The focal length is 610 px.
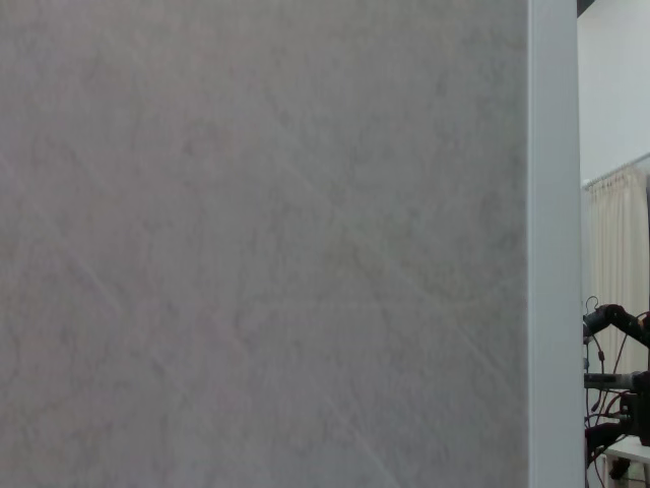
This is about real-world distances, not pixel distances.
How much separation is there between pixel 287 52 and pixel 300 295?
0.823 ft

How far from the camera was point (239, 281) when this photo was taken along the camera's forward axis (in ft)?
1.953

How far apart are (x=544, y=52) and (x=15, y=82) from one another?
0.538 metres

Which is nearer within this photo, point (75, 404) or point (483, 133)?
point (75, 404)

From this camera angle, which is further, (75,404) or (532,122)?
(532,122)

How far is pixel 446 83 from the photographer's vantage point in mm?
649

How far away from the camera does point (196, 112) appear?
61.8 centimetres

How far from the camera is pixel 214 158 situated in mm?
612

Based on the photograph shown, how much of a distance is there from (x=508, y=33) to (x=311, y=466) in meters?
0.487

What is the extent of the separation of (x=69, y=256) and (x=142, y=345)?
0.357ft

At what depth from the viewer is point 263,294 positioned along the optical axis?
0.596 metres

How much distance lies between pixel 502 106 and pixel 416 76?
0.312 feet

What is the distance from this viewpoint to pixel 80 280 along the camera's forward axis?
0.582m

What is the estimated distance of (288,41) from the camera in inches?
25.12

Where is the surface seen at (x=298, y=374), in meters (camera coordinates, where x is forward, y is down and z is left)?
(0.586, 0.123, 0.032)

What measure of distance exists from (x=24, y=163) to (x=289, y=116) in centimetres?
25.9

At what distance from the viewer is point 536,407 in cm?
59.8

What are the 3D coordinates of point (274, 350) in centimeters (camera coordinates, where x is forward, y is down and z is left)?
(58.8, 10.0, 5.5)

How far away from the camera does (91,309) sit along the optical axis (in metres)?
0.578

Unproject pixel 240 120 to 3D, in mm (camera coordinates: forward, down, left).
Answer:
(621, -126, 92)
